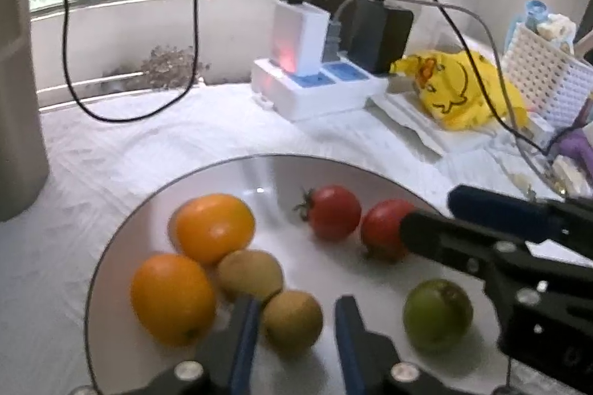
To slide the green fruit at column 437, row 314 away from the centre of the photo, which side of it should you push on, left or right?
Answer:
Left
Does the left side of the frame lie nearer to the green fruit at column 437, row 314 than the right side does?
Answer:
No
